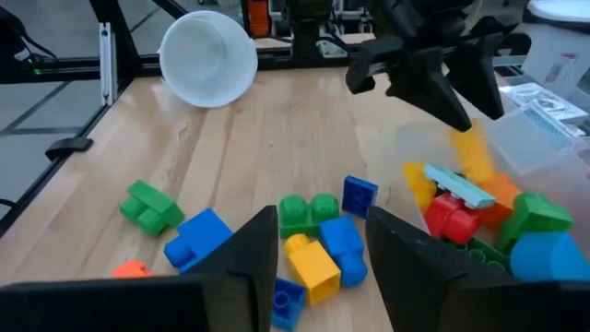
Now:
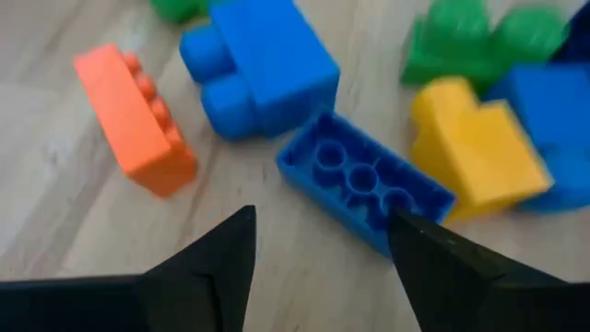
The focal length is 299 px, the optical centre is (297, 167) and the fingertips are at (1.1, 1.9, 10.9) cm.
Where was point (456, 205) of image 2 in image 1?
[308, 292]
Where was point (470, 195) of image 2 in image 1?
[307, 285]
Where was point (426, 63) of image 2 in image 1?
[286, 228]
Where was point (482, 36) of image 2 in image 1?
[305, 211]
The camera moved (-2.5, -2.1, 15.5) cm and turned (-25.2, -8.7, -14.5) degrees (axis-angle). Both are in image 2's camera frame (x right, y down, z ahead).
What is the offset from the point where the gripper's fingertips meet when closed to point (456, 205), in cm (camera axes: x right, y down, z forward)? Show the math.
Same point in image 1: (308, 292)
Lens distortion: small
With the camera's turn undone = (308, 292) rotated by (25.2, 8.7, 14.5) degrees = (338, 160)
Shift in x = 338 − 456 = -118 px
Pixels from centre = 338 − 297 = 41 px
Depth = (focal length × move right − pixels from centre × move ahead) / shift = (299 × (-2.5) − 41 × 15.5) / (-118) = (-747.5 − 635.5) / (-118) = -1383 / (-118) = 11.7 cm
Right of the camera = (x − centre x) × depth / focal length = (456 − 297) × 11.7 / 299 = 6.2 cm
Down from the camera = (y − centre y) × depth / focal length = (205 − 167) × 11.7 / 299 = 1.5 cm
From the fingertips = (right, down, depth) − fingertips = (6.2, 1.5, 11.7) − (1.1, 1.9, 10.9) = (5.1, -0.4, 0.8) cm
If I closed now, would that point be between the fingertips? no
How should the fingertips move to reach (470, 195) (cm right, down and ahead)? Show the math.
Same point in image 1: (307, 285)
Lens distortion: small
With the camera's turn undone = (307, 285) rotated by (25.2, 8.7, 14.5) degrees = (339, 154)
Shift in x = 339 − 470 = -131 px
Pixels from centre = 339 − 297 = 42 px
Depth = (focal length × move right − pixels from centre × move ahead) / shift = (299 × (-2.5) − 42 × 15.5) / (-131) = (-747.5 − 651) / (-131) = -1398.5 / (-131) = 10.7 cm
Right of the camera = (x − centre x) × depth / focal length = (470 − 297) × 10.7 / 299 = 6.2 cm
Down from the camera = (y − centre y) × depth / focal length = (195 − 167) × 10.7 / 299 = 1.0 cm
From the fingertips = (right, down, depth) − fingertips = (6.2, 1.0, 10.7) − (1.1, 1.9, 10.9) = (5.1, -0.9, -0.2) cm
If I closed now, would that point be between the fingertips? no
